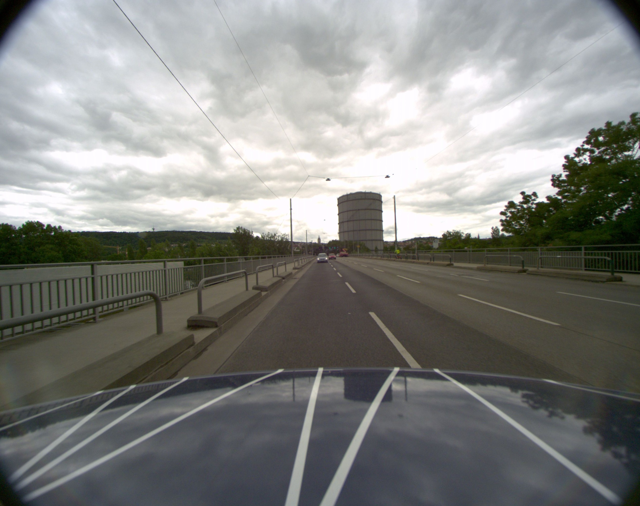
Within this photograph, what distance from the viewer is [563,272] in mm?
12337

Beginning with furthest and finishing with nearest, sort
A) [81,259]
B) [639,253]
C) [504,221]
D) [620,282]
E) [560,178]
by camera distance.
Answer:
[81,259] → [504,221] → [560,178] → [639,253] → [620,282]

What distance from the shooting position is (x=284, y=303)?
7.63m

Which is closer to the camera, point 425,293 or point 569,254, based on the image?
point 425,293

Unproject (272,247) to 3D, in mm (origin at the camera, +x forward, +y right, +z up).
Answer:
(39519, -8530, 1333)

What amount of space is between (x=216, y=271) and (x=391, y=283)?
861 centimetres

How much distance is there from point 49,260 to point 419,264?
173 ft

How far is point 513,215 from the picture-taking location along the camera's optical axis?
17581 mm

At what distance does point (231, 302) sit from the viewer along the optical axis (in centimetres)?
735

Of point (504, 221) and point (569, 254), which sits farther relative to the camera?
point (504, 221)

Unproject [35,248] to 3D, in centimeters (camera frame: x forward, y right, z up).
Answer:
(3874, -4917, 128)

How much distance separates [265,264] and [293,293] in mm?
11033

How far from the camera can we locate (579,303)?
6.37 meters

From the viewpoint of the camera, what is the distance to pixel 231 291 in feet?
31.6

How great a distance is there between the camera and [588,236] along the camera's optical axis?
41.3 ft

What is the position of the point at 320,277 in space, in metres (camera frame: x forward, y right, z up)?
(15.60, -0.03, -1.51)

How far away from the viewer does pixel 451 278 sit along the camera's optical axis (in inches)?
489

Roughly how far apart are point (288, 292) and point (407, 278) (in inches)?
279

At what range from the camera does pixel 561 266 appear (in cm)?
1294

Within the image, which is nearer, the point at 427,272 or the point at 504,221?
the point at 427,272

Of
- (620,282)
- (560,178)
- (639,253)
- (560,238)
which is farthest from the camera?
(560,178)

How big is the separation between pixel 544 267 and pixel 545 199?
10170mm

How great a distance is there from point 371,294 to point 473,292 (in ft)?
12.2
